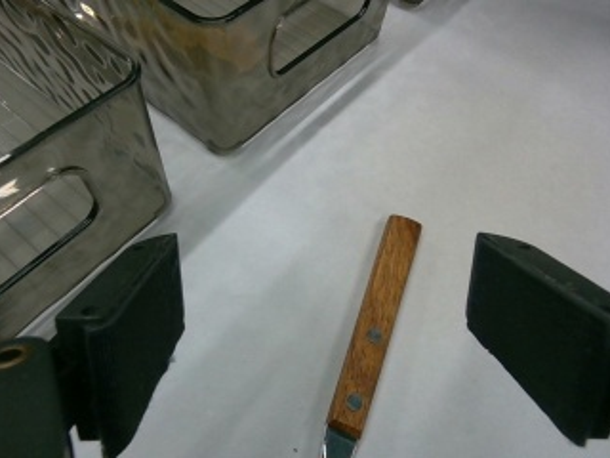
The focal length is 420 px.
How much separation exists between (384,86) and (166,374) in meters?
0.199

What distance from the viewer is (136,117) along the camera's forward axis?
142 mm

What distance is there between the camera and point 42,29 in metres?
0.163

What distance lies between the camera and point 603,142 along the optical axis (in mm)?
247

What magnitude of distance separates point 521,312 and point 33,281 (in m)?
0.155

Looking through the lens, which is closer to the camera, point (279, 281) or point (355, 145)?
point (279, 281)

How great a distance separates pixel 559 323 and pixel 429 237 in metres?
0.130

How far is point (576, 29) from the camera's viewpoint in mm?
305

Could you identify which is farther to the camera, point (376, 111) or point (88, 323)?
point (376, 111)

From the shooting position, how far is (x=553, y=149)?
240mm

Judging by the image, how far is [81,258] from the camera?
0.161 meters

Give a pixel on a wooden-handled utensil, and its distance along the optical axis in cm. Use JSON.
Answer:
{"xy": [376, 315], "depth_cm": 16.7}

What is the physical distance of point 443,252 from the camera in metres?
0.198

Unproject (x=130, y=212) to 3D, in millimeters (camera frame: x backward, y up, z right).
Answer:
(-171, 7, -73)

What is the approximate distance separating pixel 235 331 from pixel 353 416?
0.057m

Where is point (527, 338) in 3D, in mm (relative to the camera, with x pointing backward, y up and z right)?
(-80, -21, 43)

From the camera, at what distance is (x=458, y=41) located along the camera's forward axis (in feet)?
0.932

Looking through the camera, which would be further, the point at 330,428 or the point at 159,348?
the point at 330,428
